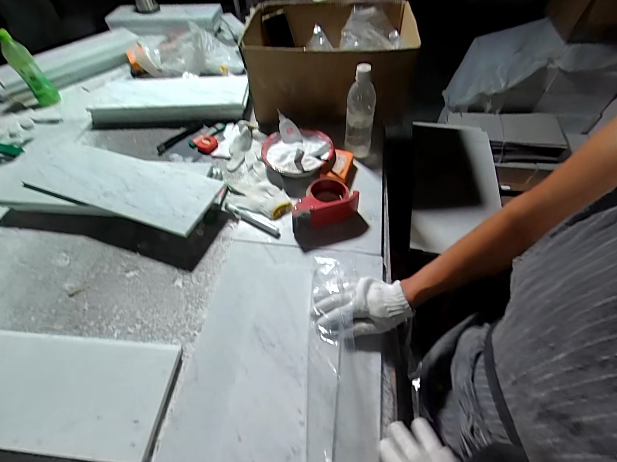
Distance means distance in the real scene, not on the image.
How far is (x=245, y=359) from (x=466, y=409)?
0.319 metres

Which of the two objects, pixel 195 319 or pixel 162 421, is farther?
pixel 195 319

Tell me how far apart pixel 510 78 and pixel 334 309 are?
154.9cm

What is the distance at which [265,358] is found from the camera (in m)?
0.490

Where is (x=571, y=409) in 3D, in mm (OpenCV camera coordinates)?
(174, 118, 203)

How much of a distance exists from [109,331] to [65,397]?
0.368ft

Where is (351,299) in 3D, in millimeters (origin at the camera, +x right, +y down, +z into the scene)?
(71, 114, 507)

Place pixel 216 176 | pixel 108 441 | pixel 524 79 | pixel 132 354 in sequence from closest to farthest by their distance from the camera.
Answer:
pixel 108 441, pixel 132 354, pixel 216 176, pixel 524 79

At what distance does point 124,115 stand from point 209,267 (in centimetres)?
64.6

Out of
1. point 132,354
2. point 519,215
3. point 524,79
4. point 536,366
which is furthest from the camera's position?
point 524,79

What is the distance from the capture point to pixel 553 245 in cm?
24.6

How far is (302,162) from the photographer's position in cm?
72.7

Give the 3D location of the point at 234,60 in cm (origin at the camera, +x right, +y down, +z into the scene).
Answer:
(-27.0, -62.2, 111.5)

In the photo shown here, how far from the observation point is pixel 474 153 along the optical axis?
1.049 metres

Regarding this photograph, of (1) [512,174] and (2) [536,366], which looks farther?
(1) [512,174]

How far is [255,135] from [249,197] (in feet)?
0.735

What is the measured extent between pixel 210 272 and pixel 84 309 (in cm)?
23.9

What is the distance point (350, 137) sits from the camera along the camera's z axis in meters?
0.810

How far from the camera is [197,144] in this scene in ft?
2.792

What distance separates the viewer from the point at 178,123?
958 mm

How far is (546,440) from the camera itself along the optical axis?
0.232 m

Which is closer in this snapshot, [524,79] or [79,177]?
[79,177]

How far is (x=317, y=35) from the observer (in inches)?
32.78
